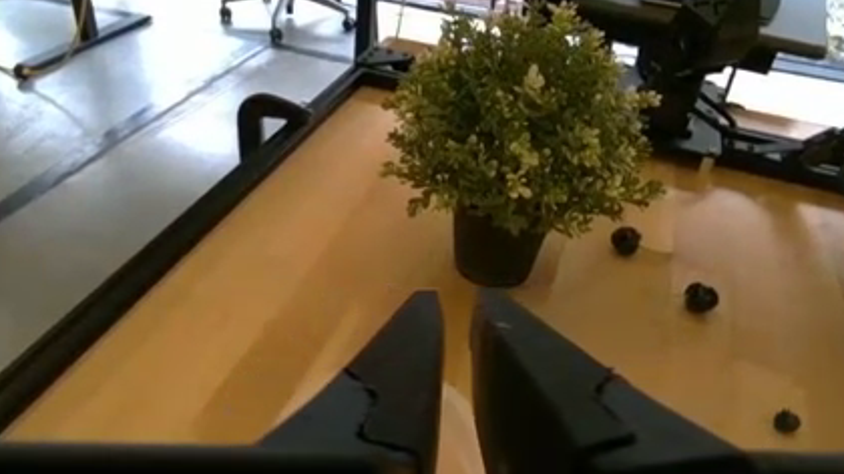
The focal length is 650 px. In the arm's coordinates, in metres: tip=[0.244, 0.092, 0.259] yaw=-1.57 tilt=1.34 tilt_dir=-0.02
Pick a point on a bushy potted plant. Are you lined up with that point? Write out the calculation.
Bushy potted plant: at (519, 141)
Going straight down, the gripper lands: below the picture
Error right in the picture ≈ 0.072 m
Error up in the picture ≈ 0.269 m
Picture right, in the arm's axes = (cos(yaw), sin(yaw)) = (cos(-1.57), sin(-1.57)) = (0.001, -1.000)
Picture up, in the arm's axes = (-sin(yaw), cos(yaw)) = (1.000, 0.001)
Move = error right · picture right + error up · picture up = 0.072 · (0.001, -1.000) + 0.269 · (1.000, 0.001) = (0.269, -0.072) m
Target = tip + move = (0.244, 0.092) + (0.269, -0.072) = (0.513, 0.020) m
Distance to move = √(0.269² + (-0.072)²) = 0.278 m
Lined up (within 0.02 m)? 0.278 ≥ 0.02, so no
